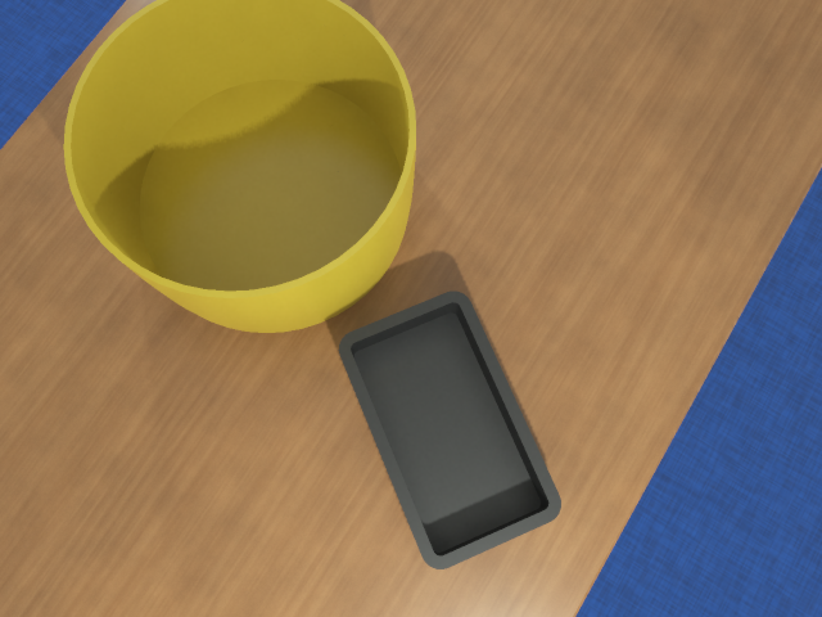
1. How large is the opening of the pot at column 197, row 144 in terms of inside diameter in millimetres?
208 millimetres
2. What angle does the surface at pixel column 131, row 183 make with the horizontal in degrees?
86 degrees
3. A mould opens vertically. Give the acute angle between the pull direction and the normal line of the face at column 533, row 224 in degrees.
0 degrees
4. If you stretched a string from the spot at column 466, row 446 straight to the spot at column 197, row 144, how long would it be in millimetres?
308 millimetres
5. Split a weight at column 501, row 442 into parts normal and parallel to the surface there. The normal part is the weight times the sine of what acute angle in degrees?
90 degrees
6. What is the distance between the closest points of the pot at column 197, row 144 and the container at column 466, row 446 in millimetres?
22 millimetres
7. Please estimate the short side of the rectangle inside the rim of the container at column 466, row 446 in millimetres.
80 millimetres
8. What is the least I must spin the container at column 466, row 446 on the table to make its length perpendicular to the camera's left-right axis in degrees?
24 degrees
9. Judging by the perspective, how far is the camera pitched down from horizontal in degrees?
76 degrees
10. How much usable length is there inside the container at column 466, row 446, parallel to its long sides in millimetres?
149 millimetres
